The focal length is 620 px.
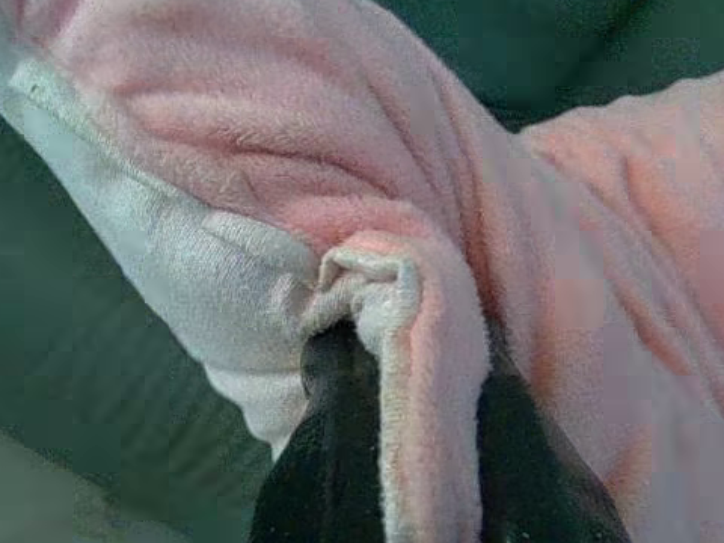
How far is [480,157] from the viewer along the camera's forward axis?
0.112 m

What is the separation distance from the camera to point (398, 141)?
3.98 inches

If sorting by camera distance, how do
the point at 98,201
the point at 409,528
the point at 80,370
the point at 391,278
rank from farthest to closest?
the point at 80,370, the point at 98,201, the point at 391,278, the point at 409,528

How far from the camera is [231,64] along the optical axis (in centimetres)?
9.3

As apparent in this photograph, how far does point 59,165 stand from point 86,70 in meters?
0.017

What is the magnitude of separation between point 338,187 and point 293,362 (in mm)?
30

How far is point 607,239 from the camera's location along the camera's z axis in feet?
0.433

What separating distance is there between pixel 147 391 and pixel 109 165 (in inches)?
16.98

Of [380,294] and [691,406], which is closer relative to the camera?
[380,294]

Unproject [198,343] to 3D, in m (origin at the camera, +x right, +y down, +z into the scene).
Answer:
(-0.029, 0.013, 0.109)

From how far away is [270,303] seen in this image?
0.092 metres

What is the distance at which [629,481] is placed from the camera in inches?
3.65

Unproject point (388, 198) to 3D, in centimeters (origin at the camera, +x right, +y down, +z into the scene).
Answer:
(0.4, -1.1, 9.7)

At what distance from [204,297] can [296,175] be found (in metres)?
0.025

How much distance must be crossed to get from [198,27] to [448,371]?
6.5 centimetres

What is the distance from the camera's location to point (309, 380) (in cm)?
7.8

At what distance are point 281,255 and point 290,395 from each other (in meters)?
0.032

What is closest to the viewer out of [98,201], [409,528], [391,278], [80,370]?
[409,528]

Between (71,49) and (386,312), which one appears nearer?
(386,312)

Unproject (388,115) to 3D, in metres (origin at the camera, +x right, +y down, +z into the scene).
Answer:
(0.004, -0.026, 0.103)

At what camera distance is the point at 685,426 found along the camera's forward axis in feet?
0.348

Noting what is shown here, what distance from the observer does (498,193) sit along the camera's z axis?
10.8 centimetres

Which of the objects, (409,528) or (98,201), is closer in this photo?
(409,528)
